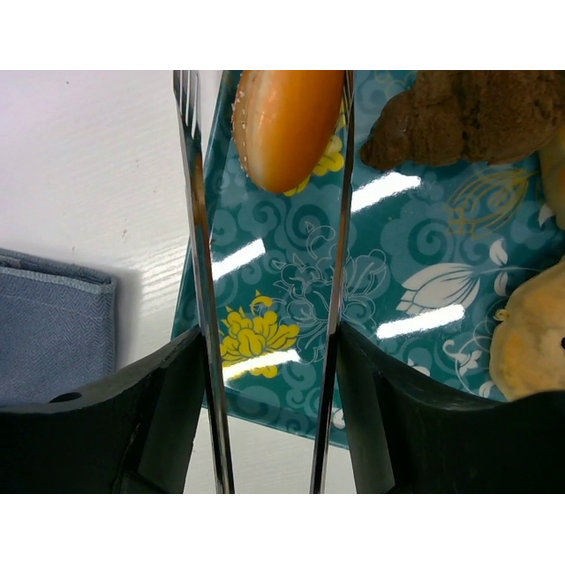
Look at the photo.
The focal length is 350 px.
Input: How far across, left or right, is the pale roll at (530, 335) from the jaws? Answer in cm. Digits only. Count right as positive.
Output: 13.7
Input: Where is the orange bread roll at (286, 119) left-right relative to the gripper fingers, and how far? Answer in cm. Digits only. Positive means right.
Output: 0.6
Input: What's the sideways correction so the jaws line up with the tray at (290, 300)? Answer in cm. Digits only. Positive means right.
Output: 1.0
